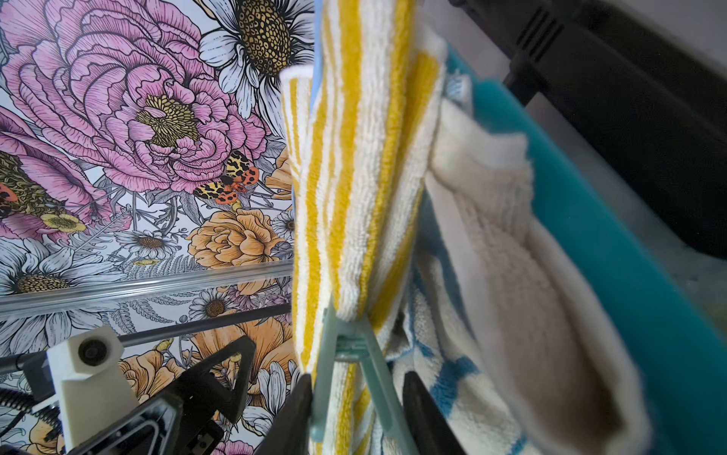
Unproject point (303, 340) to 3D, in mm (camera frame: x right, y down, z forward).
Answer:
(-34, 60, 161)

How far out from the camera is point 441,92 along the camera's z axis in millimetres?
74

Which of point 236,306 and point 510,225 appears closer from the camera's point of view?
point 510,225

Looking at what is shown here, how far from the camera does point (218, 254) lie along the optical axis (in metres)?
0.769

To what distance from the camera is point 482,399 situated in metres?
0.117

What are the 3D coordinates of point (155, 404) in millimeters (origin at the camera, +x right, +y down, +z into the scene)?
(-116, 89, 146)

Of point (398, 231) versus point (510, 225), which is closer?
point (510, 225)

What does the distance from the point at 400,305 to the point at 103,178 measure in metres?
0.654

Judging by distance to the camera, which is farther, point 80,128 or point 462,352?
point 80,128

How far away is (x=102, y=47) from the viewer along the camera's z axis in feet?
1.200

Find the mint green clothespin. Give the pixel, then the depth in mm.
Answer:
(345, 346), 101 mm

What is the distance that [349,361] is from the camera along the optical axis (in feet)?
0.331

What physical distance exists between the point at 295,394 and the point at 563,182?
93 mm

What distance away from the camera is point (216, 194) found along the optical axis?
61.1 cm

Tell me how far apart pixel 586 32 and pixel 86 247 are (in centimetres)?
90.0

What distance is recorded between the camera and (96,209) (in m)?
0.544

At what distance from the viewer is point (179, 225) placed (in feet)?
2.114

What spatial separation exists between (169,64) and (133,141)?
0.161 meters
